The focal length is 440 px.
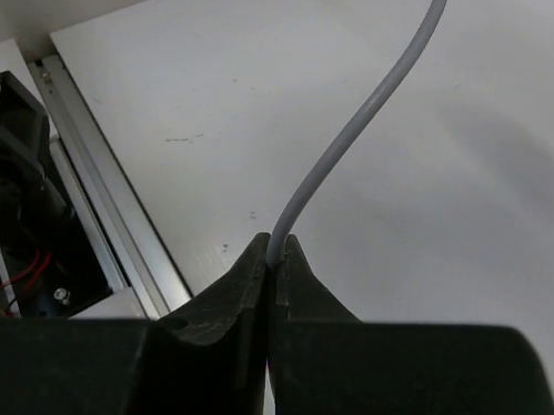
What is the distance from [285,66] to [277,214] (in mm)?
214

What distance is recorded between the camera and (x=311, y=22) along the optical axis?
1.893ft

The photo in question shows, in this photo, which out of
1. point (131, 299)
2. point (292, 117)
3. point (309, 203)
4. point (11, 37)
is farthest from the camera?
point (11, 37)

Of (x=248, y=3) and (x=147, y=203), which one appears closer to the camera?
(x=147, y=203)

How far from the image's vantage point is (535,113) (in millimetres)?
484

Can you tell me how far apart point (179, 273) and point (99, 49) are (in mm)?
336

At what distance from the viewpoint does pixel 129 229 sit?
1.388ft

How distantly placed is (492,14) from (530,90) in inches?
5.96

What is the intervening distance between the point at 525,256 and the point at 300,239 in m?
0.207

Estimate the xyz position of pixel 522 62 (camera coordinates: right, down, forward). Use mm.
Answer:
(311, -184, 530)

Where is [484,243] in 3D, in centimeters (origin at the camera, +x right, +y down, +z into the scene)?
(19.3, 3.4, 39.9)

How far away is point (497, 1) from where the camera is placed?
1.967 ft

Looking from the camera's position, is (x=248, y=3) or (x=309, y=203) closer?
(x=309, y=203)

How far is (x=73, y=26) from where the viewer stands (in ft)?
1.900

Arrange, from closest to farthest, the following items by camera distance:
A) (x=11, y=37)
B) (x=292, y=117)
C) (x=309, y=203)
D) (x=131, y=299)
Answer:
(x=131, y=299) < (x=309, y=203) < (x=292, y=117) < (x=11, y=37)

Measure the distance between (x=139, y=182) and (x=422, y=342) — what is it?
1.436ft

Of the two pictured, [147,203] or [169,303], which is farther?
[147,203]

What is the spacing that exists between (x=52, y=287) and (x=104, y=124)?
19.2 centimetres

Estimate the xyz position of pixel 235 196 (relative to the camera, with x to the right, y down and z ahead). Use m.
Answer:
(-0.040, -0.011, 0.431)

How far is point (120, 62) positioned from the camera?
21.25 inches

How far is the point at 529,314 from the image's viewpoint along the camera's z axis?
1.188 ft

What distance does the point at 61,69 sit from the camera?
21.70 inches

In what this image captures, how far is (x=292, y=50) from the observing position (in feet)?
1.796
